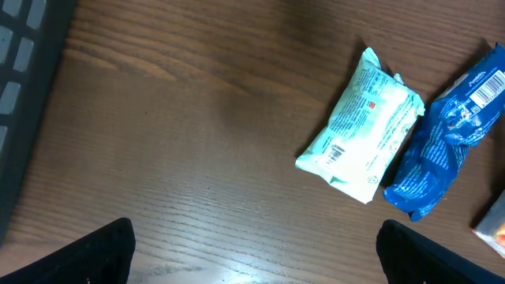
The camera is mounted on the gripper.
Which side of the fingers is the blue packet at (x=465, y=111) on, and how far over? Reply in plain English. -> Measured sideways from the fingers, the position of the blue packet at (x=465, y=111) is 20.3 centimeters right.
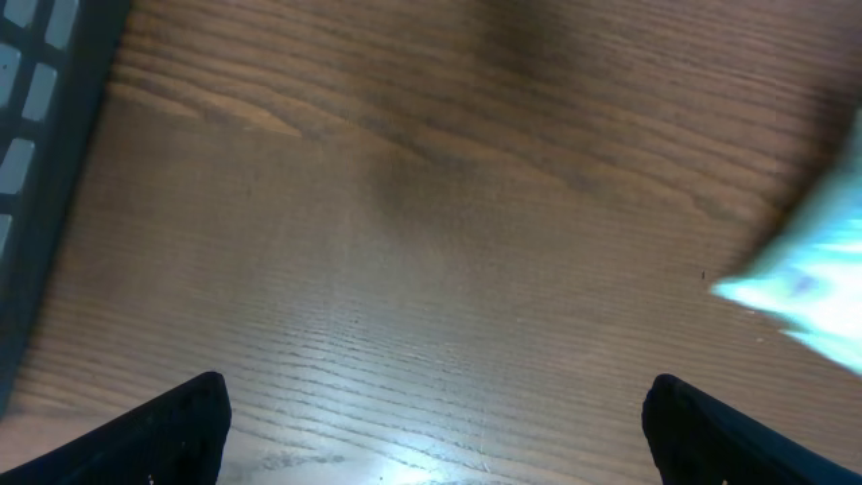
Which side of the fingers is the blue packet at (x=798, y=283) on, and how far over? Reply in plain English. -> Measured sideways from the fingers, the position of the blue packet at (x=798, y=283) is 22.9 centimeters right.
